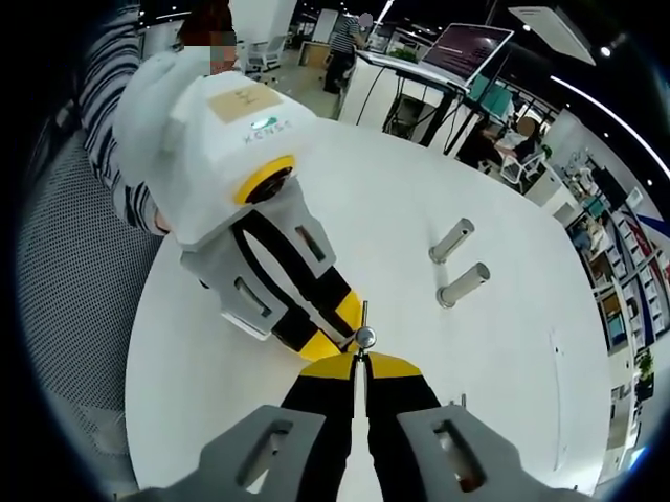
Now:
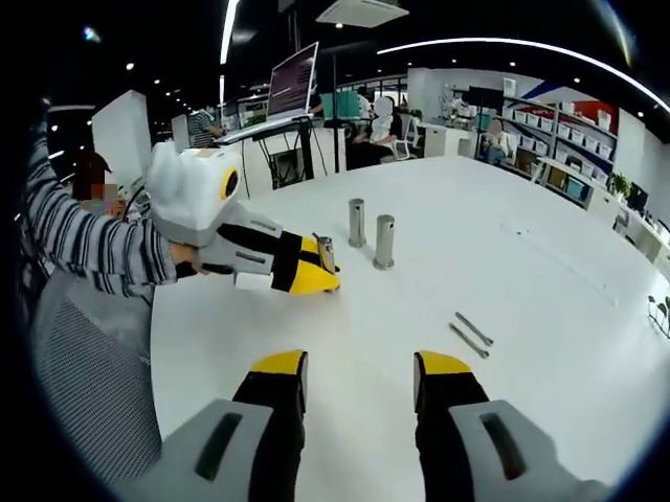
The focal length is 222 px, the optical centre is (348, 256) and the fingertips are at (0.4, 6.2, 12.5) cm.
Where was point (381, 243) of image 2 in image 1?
[459, 284]
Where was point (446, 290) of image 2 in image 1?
[472, 367]
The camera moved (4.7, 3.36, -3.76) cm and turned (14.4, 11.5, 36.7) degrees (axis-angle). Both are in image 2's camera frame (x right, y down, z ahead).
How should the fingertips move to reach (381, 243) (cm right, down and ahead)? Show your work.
Same point in image 1: (459, 284)
Lens distortion: too large to triangulate
Estimated depth ≈ 25.1 cm
Right of the camera = (x - centre x) · depth / focal length = (381 - 348) · 25.1 / 222 = 3.7 cm
Down from the camera = (y - centre y) · depth / focal length = (243 - 256) · 25.1 / 222 = -1.5 cm
Offset = (right, down, depth) - fingertips = (3.7, -1.5, 25.1) - (0.4, 6.2, 12.5) = (3.3, -7.7, 12.6) cm
Would closing now pinch that exact spot? no
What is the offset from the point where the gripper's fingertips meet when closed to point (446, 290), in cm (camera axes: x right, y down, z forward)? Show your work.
Same point in image 1: (472, 367)
Lens distortion: large, but it has little effect on this depth
With the camera's turn undone = (472, 367) rotated by (-14.4, -11.5, -36.7) degrees = (488, 336)
Disparity in y = 336 - 290 = 46 px
Pixels from centre = 336 - 256 = 80 px
Depth = (focal length · move down - pixels from centre · move ahead) / disparity = (222 · 3.36 - 80 · (-3.76)) / 46 = (745.92 - (-300.8)) / 46 = 1046.72 / 46 = 22.8 cm
Right of the camera ≈ 10.8 cm
Down from the camera ≈ 3.8 cm
Offset = (right, down, depth) - fingertips = (10.8, 3.8, 22.8) - (0.4, 6.2, 12.5) = (10.4, -2.4, 10.3) cm
Would closing now pinch that exact spot? no
